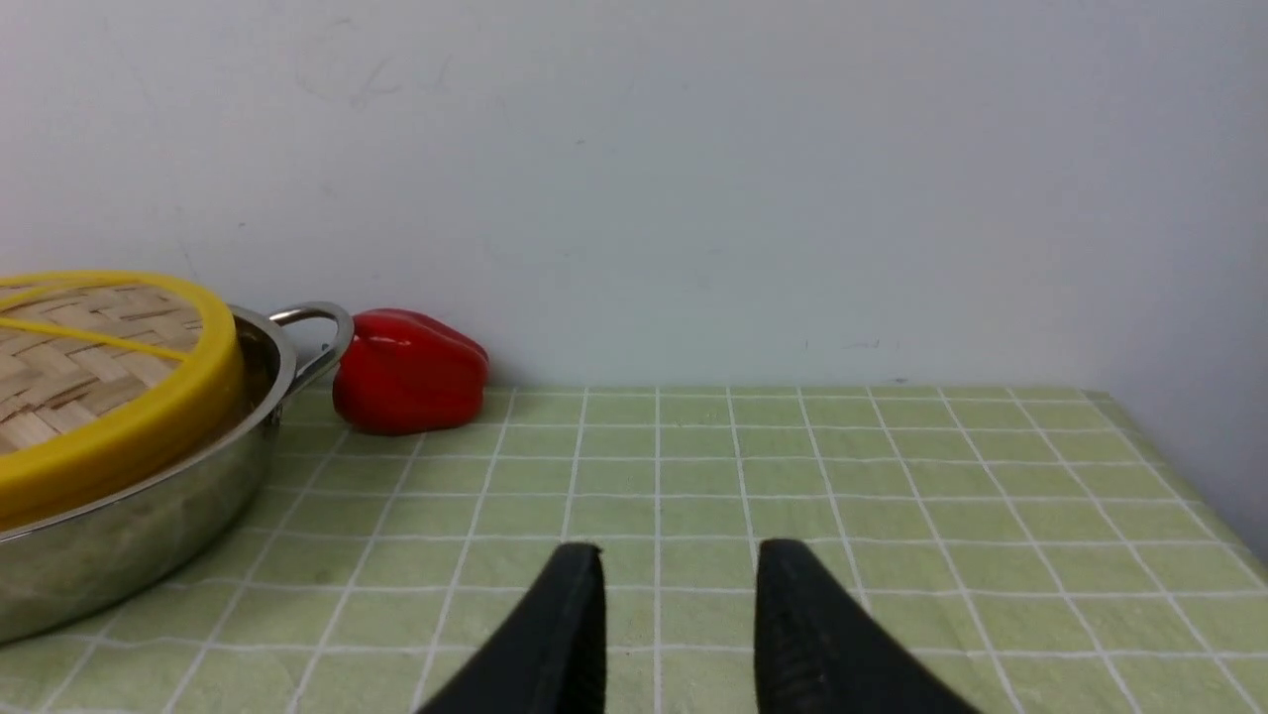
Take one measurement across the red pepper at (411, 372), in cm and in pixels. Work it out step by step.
Actual size ~ 7.4 cm
Edge pixels: (400, 434), (423, 316)
Size in pixels = sqrt((423 - 400)**2 + (434 - 316)**2) = 120 px
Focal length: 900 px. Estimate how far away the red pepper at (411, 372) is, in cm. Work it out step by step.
Distance = focal length * actual size / size in pixels = 900 * 7.4 / 120 = 55.5 cm
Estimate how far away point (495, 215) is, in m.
0.567
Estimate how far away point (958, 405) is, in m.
0.594
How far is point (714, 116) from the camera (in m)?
0.541
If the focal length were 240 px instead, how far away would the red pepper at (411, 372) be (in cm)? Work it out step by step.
Distance = focal length * actual size / size in pixels = 240 * 7.4 / 120 = 14.8 cm
